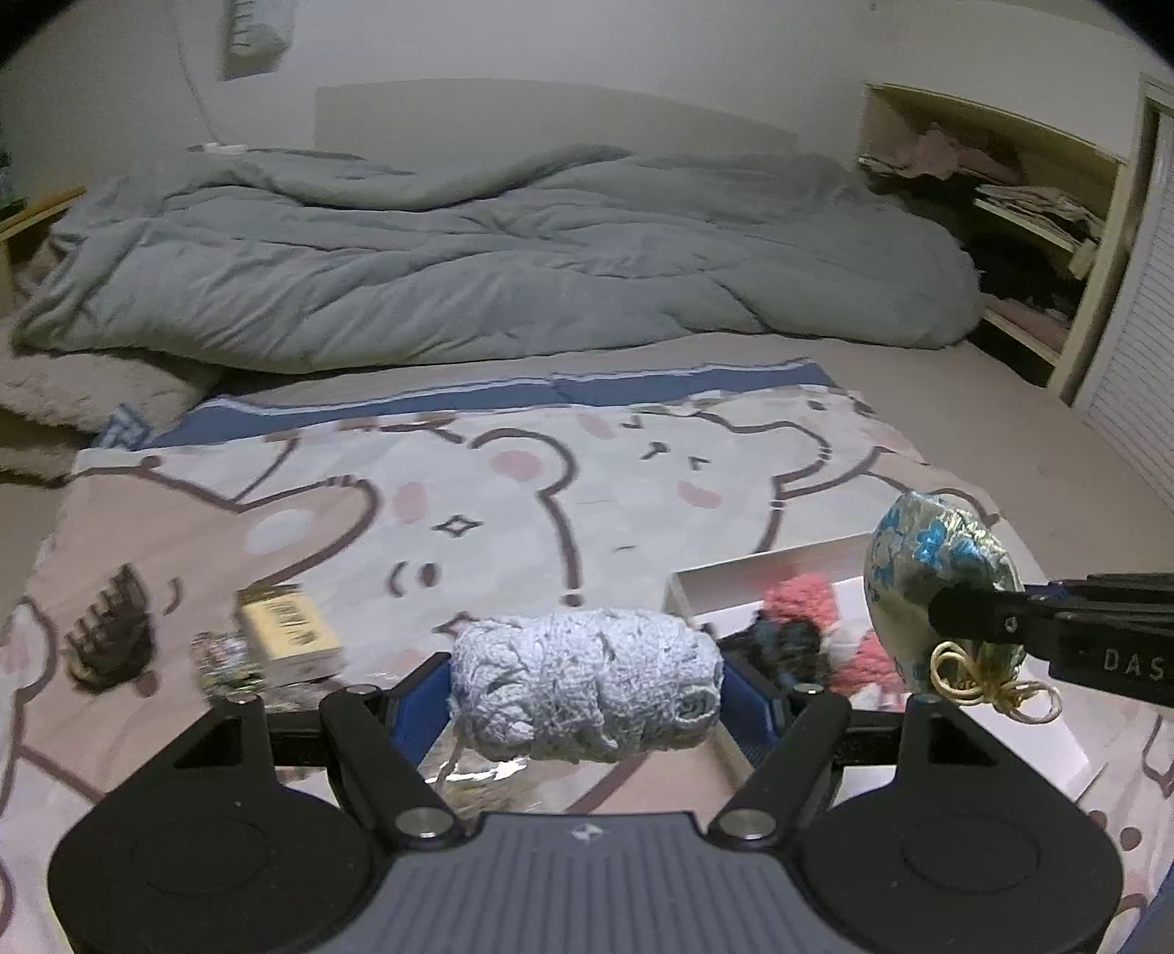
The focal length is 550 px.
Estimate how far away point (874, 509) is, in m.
0.504
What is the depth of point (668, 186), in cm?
90.0
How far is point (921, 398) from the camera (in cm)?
75.5
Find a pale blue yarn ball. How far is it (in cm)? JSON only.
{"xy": [587, 686], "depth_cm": 12.2}
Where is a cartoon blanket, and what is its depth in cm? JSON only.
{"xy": [469, 505], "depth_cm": 44.8}
